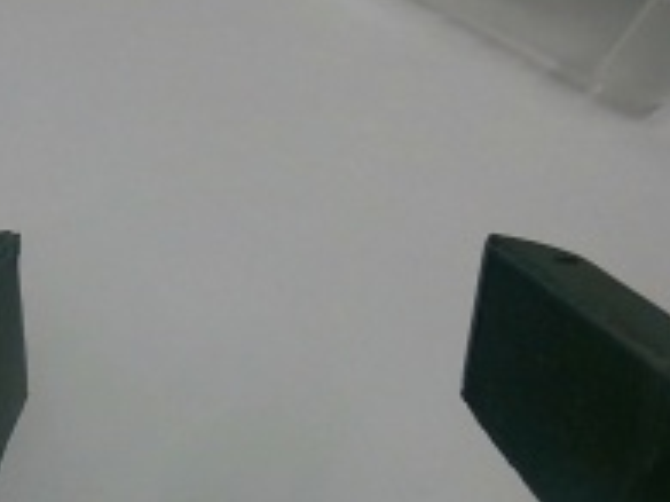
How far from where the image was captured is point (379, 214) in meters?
0.27

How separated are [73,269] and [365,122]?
0.512 ft

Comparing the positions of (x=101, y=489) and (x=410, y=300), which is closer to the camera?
(x=101, y=489)

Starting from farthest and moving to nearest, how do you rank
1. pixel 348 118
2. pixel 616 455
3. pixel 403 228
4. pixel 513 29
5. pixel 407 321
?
pixel 513 29 → pixel 348 118 → pixel 403 228 → pixel 407 321 → pixel 616 455

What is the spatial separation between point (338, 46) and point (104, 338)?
0.736 feet

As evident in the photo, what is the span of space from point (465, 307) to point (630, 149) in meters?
0.17

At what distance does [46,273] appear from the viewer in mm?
191

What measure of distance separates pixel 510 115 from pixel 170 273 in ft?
0.69

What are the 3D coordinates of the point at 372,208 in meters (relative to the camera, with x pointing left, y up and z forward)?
(-0.012, 0.015, 0.269)

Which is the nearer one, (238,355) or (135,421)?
(135,421)

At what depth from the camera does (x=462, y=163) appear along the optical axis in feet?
1.03

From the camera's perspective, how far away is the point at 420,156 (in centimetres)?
30.8

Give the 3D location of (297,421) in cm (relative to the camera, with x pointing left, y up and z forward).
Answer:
(1.0, -4.2, 18.3)

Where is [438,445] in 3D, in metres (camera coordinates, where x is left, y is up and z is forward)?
(-0.026, -0.050, 0.194)

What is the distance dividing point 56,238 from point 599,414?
0.16 metres

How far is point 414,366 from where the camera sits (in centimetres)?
21.3

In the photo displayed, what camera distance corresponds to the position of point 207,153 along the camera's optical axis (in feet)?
0.86

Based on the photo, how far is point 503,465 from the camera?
7.73 inches

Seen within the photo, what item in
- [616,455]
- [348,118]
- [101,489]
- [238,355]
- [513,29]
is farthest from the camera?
[513,29]

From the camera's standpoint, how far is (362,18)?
0.40 meters

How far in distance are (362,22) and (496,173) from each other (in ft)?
0.41

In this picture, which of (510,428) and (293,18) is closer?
(510,428)

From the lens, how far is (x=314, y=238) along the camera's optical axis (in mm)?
244
